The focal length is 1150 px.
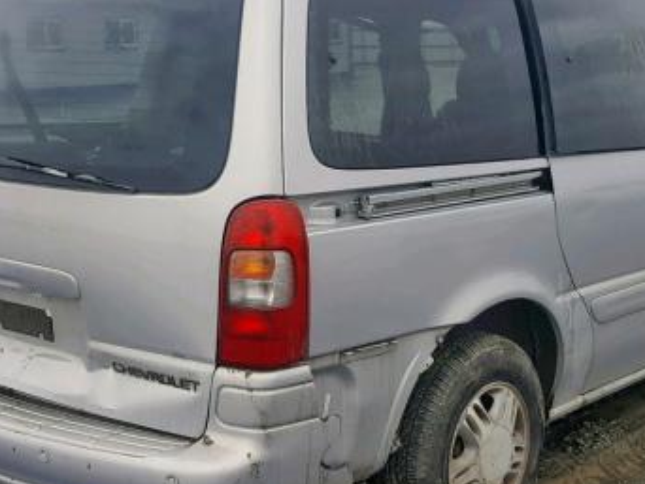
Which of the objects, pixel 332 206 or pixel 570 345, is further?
pixel 570 345

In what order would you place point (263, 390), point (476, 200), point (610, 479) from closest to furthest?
point (263, 390), point (476, 200), point (610, 479)

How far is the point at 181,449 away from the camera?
3.03 meters

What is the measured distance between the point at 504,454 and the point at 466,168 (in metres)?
0.97

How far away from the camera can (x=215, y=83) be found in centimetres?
310

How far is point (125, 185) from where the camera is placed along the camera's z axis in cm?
313

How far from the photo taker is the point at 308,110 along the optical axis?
3.12 meters

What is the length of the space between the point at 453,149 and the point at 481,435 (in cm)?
93

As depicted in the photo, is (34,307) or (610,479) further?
(610,479)

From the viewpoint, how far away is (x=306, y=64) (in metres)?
3.15

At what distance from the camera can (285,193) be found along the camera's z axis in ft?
9.90

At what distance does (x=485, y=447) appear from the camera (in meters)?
3.70

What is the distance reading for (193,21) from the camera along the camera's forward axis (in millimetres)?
3185

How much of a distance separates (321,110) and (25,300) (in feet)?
3.37

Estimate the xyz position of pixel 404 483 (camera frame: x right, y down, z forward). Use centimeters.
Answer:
(25, 74, 348)

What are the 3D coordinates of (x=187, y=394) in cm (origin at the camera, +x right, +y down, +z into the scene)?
(-36, 40, 305)

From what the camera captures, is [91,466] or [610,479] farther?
[610,479]

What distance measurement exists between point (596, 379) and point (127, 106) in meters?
2.10

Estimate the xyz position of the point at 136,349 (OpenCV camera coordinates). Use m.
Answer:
(-0.50, 0.29, 3.13)

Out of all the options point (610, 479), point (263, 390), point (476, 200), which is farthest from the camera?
point (610, 479)

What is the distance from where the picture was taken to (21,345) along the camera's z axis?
341cm

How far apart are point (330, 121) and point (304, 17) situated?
290 mm

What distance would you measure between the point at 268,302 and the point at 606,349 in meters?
1.77
